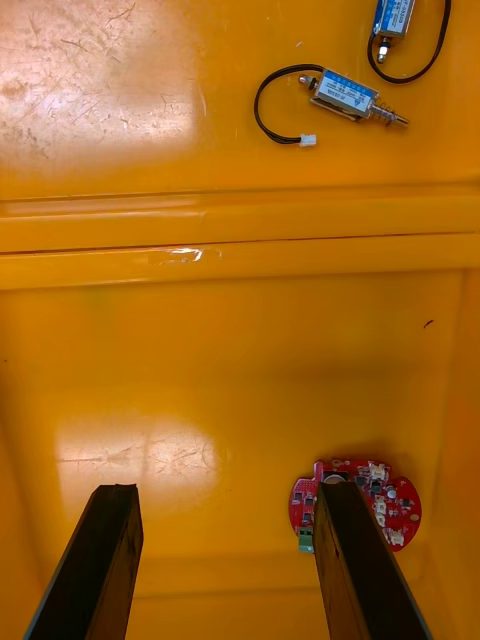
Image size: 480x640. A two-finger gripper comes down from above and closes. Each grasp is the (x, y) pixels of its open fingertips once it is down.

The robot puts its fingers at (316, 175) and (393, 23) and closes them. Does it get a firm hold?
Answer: No

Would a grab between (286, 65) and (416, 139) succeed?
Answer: Yes

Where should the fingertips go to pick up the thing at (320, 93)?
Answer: [[339, 138], [367, 67]]

